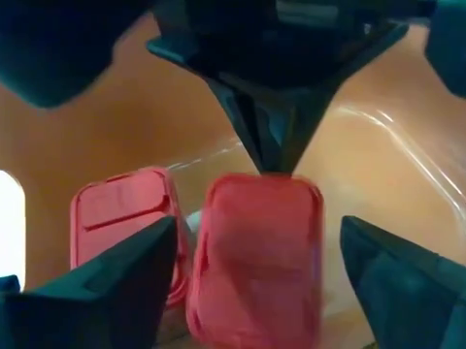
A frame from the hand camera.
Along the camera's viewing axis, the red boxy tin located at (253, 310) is 0.107 metres out.
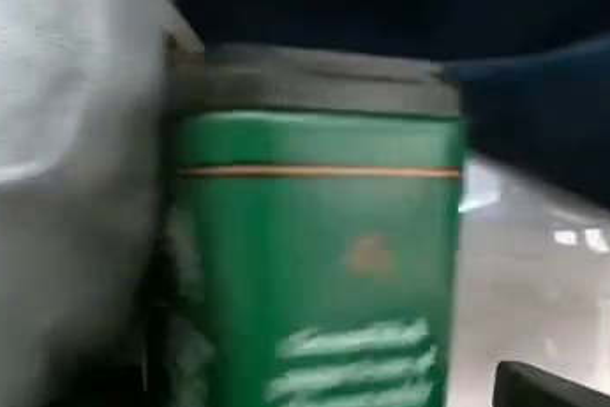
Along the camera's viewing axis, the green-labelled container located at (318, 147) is 0.065 metres out.
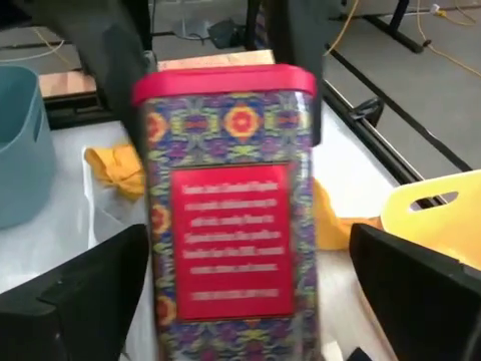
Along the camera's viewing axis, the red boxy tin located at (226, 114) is 0.080 metres out.
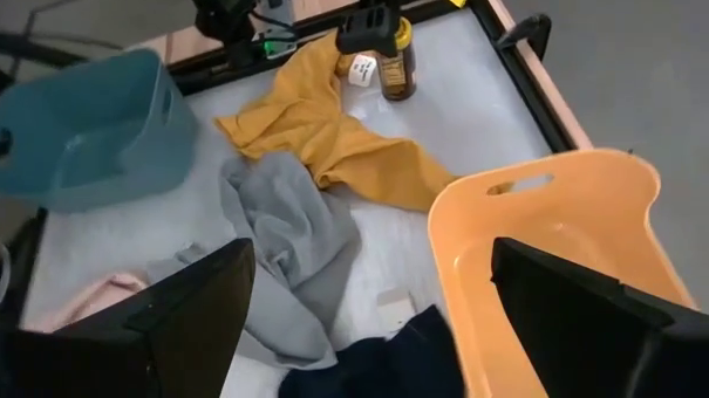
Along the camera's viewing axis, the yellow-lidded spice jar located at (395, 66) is 0.488 metres out.
